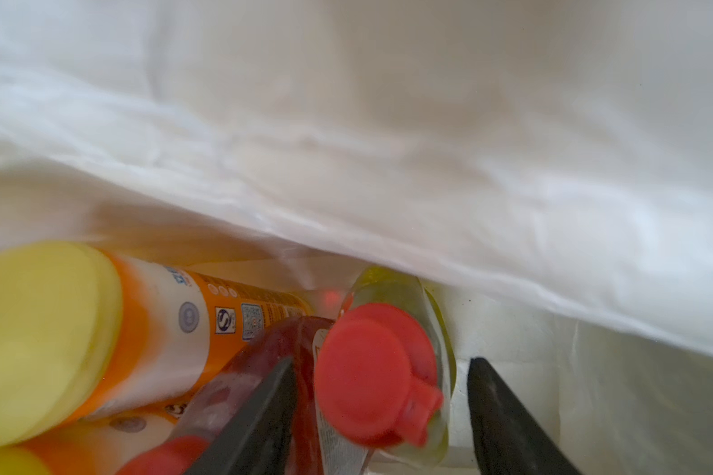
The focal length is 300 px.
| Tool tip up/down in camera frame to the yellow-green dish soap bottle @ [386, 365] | up |
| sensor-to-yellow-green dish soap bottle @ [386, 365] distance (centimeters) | 7 |
